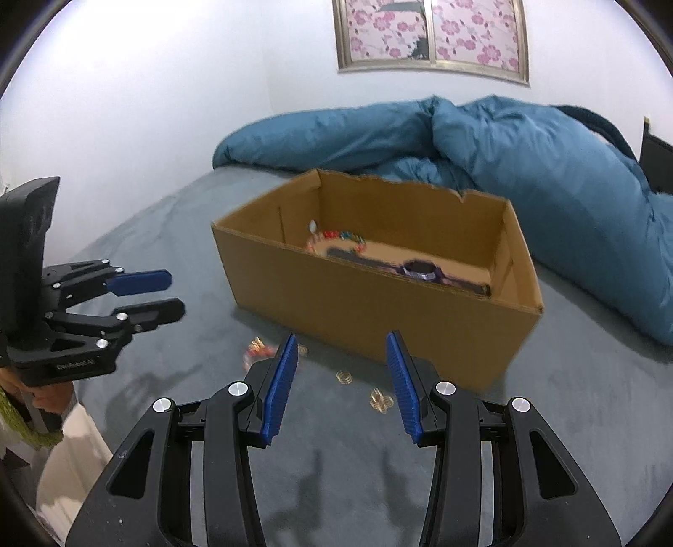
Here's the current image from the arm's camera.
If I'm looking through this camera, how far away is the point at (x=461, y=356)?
~182 mm
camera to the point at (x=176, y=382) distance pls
~214 mm
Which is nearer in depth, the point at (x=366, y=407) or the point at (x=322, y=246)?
the point at (x=366, y=407)
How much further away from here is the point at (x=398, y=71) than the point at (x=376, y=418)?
~1149 mm
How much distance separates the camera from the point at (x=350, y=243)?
~412 mm
